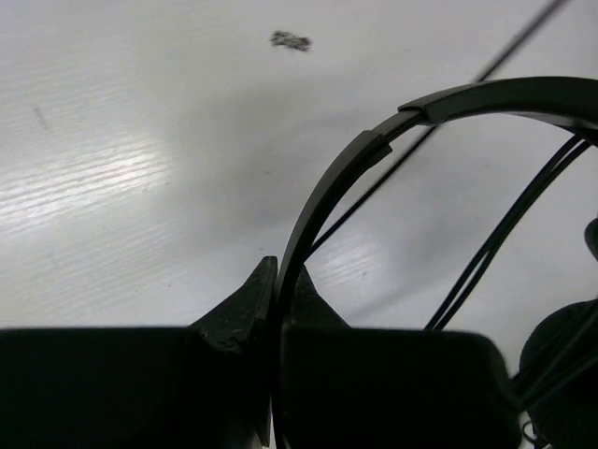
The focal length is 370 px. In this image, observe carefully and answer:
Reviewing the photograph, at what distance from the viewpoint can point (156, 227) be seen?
10.37 inches

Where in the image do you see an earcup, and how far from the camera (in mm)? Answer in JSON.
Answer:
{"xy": [561, 359], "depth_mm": 160}

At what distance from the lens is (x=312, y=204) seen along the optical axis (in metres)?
0.095

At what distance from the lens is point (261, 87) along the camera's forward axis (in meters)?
0.266

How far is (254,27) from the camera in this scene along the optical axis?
257 mm

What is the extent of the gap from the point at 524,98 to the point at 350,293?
255 millimetres

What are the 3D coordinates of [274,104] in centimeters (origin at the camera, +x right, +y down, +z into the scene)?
(-1.8, -9.1, 27.1)

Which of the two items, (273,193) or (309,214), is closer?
(309,214)

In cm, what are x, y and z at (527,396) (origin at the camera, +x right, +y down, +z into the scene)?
(10.0, 7.4, 16.0)

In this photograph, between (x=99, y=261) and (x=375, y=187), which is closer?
(x=99, y=261)

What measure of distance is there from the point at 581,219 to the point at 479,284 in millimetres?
142

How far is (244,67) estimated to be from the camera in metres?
0.260

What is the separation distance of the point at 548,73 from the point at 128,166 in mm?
376

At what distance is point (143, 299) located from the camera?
271 mm

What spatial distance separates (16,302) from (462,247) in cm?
36.4

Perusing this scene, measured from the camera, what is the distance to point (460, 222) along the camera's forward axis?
34.2cm

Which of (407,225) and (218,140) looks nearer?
(218,140)

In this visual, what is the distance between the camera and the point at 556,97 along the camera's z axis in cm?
8.3
